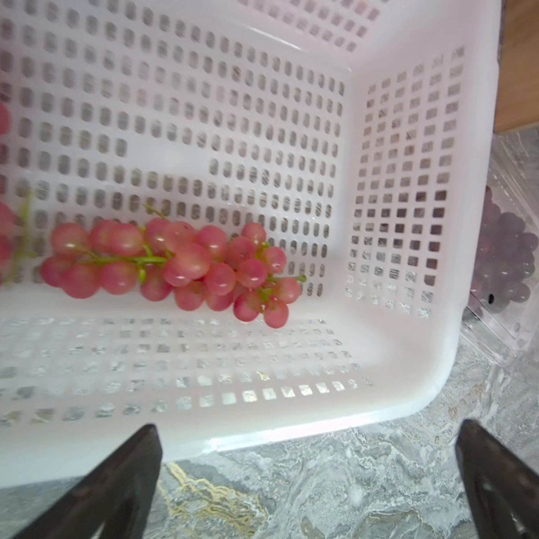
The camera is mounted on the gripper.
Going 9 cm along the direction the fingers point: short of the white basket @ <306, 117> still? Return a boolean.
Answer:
true
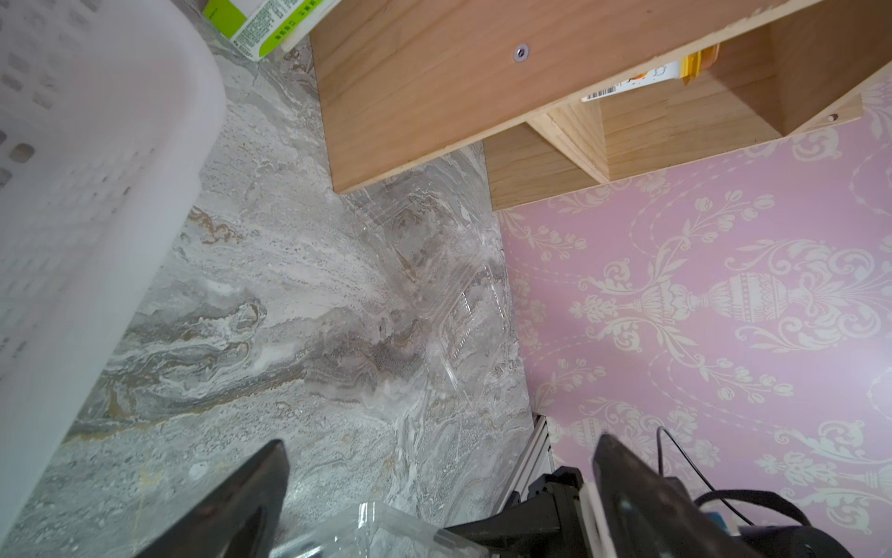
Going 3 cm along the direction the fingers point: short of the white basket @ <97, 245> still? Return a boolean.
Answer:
true
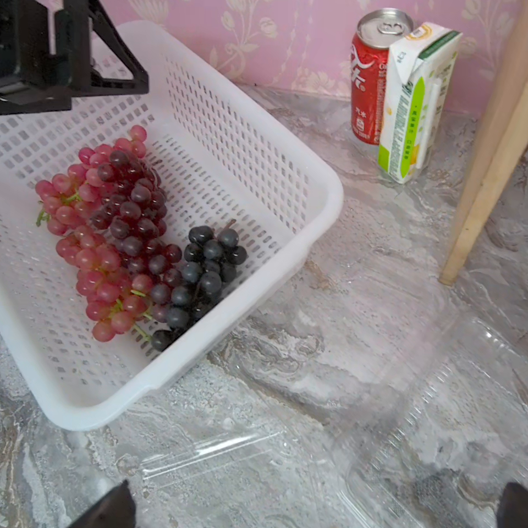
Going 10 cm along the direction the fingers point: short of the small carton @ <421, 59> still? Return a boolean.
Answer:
true
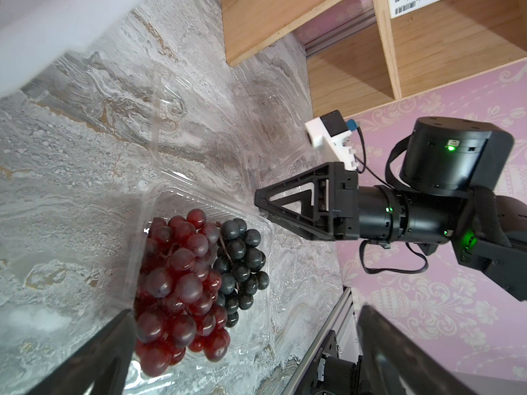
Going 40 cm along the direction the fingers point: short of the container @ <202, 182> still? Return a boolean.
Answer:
false
